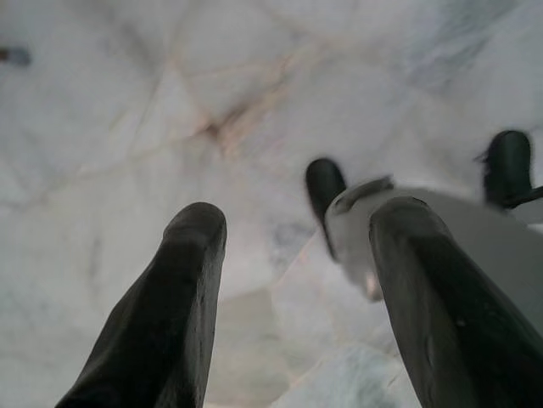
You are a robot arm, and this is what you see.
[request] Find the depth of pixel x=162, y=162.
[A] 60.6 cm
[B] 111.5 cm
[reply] A
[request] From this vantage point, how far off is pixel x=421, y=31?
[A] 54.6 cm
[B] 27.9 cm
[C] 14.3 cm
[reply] A
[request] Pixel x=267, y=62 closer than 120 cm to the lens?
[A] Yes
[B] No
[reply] A
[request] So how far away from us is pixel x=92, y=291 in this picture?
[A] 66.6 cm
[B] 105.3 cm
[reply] A
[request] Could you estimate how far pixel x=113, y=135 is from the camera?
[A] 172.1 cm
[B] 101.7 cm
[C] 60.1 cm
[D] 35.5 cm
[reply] C
